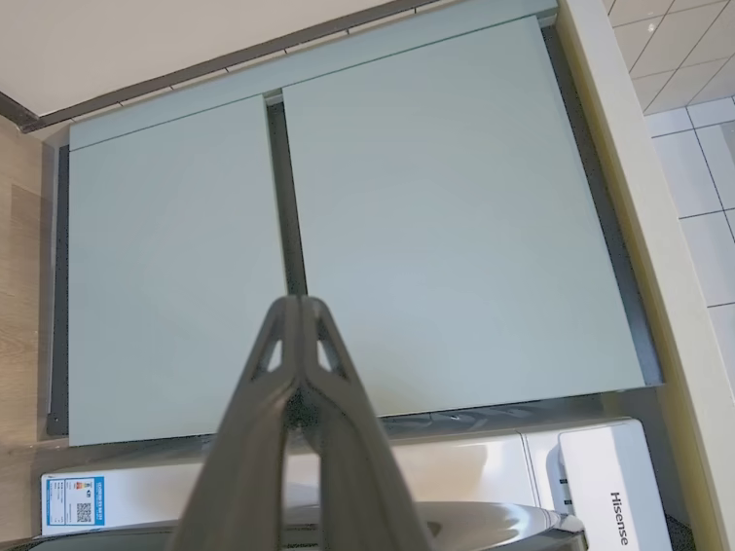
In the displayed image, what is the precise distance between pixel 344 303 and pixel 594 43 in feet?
1.444

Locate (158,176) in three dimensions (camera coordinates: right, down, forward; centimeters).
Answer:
(-33.3, -15.7, 72.2)

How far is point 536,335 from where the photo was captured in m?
0.579

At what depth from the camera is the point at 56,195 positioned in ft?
2.723

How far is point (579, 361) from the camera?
0.567m

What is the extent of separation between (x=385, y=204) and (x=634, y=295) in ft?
0.988

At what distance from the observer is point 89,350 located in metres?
0.691

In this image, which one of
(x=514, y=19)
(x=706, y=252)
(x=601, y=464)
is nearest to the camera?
(x=601, y=464)

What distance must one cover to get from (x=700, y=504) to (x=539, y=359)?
21.3cm

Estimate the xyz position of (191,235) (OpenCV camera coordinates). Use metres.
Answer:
(-0.263, -0.059, 0.690)

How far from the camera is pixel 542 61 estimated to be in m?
0.630

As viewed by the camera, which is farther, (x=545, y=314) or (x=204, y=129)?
(x=204, y=129)

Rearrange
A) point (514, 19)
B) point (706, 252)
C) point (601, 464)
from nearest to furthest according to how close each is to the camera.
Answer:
point (601, 464) < point (514, 19) < point (706, 252)

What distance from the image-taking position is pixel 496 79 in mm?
640

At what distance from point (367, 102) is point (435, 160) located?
0.132 metres

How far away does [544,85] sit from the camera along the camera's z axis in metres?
0.625

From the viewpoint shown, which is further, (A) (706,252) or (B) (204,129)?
(A) (706,252)

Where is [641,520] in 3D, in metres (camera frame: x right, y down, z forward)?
(0.284, 0.256, 0.546)

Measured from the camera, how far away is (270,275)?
2.141ft

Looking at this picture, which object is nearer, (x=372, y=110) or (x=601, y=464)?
(x=601, y=464)

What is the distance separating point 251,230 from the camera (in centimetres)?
67.0

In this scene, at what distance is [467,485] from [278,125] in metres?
0.535

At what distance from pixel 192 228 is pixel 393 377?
0.363 meters
